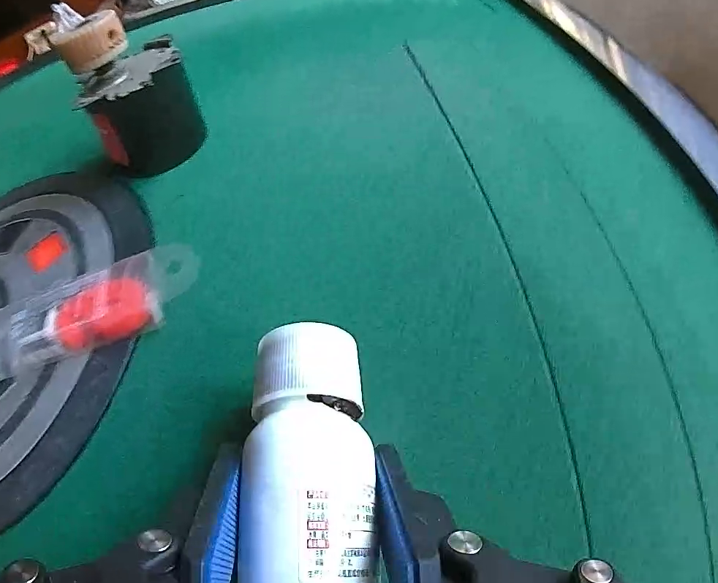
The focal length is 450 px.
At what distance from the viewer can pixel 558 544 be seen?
0.111 metres

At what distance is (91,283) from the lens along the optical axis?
6.36 inches

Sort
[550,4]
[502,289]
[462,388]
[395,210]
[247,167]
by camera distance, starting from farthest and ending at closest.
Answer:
[550,4], [247,167], [395,210], [502,289], [462,388]

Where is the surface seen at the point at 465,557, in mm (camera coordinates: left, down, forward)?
(-21, 48, 71)

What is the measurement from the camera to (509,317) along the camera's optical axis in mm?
158

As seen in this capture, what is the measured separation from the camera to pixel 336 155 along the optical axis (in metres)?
0.217

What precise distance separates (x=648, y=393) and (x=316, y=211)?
154 millimetres

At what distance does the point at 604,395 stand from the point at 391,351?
0.078 metres

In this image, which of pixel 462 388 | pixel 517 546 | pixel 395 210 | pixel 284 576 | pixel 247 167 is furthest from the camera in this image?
pixel 247 167

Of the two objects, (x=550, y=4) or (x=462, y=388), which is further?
(x=550, y=4)

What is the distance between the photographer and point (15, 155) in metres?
0.274

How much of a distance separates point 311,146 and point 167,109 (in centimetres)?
7.8

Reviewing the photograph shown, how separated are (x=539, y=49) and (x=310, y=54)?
171 millimetres

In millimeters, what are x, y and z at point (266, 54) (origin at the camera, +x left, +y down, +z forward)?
(63, -179, 298)

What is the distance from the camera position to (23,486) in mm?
127

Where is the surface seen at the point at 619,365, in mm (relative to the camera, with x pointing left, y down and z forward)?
(-96, 24, 143)

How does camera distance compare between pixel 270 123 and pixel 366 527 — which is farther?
pixel 270 123

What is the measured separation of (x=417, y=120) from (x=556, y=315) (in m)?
0.131

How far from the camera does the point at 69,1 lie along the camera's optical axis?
4.667 ft

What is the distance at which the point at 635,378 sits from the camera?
0.459ft

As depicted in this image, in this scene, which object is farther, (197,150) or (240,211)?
(197,150)

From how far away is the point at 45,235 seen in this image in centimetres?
20.5

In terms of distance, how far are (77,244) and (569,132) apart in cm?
26.9
